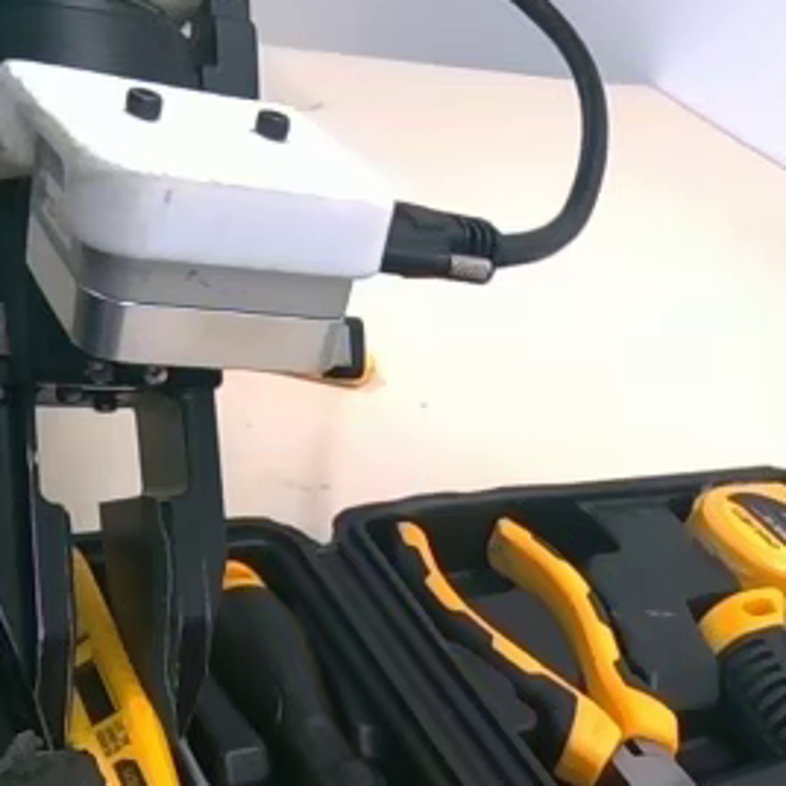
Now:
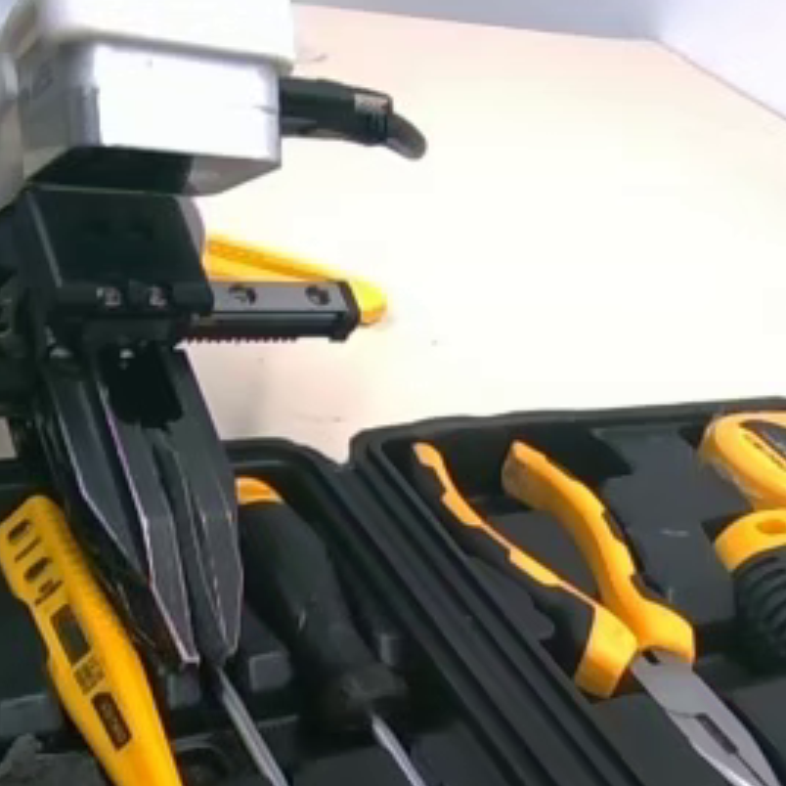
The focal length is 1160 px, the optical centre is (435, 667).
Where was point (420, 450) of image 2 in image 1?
[405, 529]
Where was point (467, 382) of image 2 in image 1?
[457, 446]
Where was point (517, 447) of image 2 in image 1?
[503, 523]
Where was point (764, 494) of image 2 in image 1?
[751, 571]
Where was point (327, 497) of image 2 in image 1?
[309, 580]
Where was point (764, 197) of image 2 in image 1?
[757, 249]
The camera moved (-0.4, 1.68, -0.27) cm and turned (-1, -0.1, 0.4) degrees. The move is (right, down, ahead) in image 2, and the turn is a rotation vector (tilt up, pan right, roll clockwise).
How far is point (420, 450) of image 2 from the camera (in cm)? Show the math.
In image 1: (405, 529)
Lens distortion: small
Corrected for the turn = (405, 529) rotated by (1, 0.1, -0.4) degrees = (406, 509)
Disparity in y = 509 - 450 = 59 px
Pixels from centre = 509 - 667 = -158 px
Depth = (focal length · move down - pixels from centre · move ahead) / disparity = (1160 · 1.68 - (-158) · (-0.27)) / 59 = (1948.8 - 42.66) / 59 = 1906.14 / 59 = 32.3 cm
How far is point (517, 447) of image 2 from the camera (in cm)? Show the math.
In image 1: (503, 523)
Lens distortion: small
Corrected for the turn = (503, 523) rotated by (1, 0.1, -0.4) degrees = (504, 502)
Disparity in y = 502 - 447 = 55 px
Pixels from centre = 502 - 667 = -165 px
Depth = (focal length · move down - pixels from centre · move ahead) / disparity = (1160 · 1.68 - (-165) · (-0.27)) / 55 = (1948.8 - 44.55) / 55 = 1904.25 / 55 = 34.6 cm
